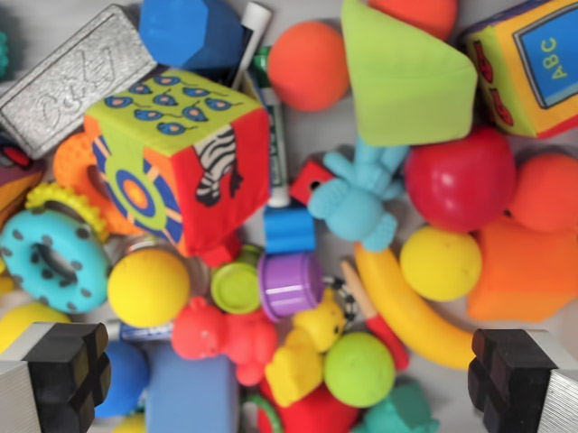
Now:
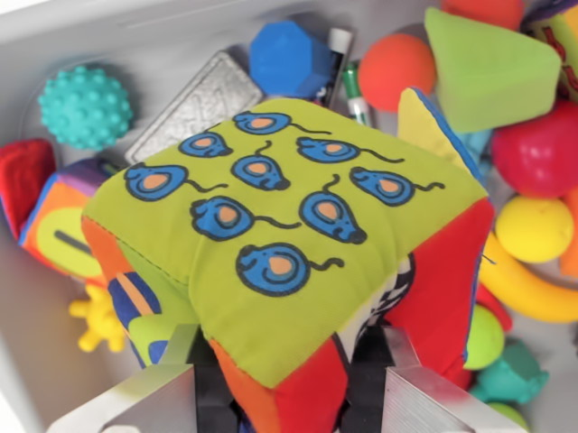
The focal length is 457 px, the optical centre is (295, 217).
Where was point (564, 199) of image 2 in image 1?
[475, 236]
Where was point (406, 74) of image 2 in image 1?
[317, 68]
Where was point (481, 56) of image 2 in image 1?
[391, 57]
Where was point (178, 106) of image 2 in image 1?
[58, 60]
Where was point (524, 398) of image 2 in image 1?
out of view
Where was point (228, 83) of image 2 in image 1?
[119, 43]
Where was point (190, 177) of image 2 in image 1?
out of view
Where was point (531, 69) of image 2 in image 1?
[442, 81]
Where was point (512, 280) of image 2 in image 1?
[410, 315]
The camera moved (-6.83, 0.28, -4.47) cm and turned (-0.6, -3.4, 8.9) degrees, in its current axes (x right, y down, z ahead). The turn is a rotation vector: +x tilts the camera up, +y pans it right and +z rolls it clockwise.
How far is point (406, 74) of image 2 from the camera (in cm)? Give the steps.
Match in image 1: (317, 68)
Lens distortion: small
With the camera's turn undone = (317, 68) rotated by (0.6, 3.4, -8.9) degrees = (320, 58)
Disparity in x = 320 - 406 = -86 px
Pixels from centre = 320 - 295 = 25 px
Depth = (focal length × move right - pixels from centre × move ahead) / disparity = (457 × (-6.83) - 25 × (-4.47)) / (-86) = (-3121.31 - (-111.75)) / (-86) = -3009.56 / (-86) = 35.0 cm
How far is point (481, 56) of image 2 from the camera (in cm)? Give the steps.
Match in image 1: (391, 57)
Lens distortion: small
With the camera's turn undone = (391, 57) rotated by (0.6, 3.4, -8.9) degrees = (393, 34)
Disparity in x = 393 - 481 = -88 px
Pixels from centre = 393 - 295 = 98 px
Depth = (focal length × move right - pixels from centre × move ahead) / disparity = (457 × (-6.83) - 98 × (-4.47)) / (-88) = (-3121.31 - (-438.06)) / (-88) = -2683.25 / (-88) = 30.5 cm
